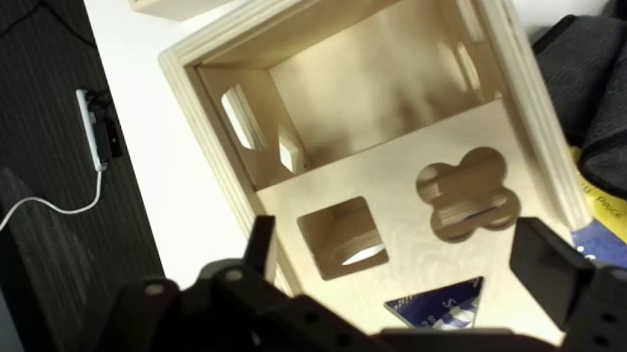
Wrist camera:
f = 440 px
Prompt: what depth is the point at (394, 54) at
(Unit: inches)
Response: 12.0 in

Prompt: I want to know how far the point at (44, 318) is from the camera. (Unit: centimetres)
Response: 137.6 cm

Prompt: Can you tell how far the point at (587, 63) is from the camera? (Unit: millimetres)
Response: 250 mm

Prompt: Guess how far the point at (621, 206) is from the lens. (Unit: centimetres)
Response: 24.5 cm

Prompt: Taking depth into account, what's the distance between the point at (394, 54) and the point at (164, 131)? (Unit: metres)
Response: 0.190 m

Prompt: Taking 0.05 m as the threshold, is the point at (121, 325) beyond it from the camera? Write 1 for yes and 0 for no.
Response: 1

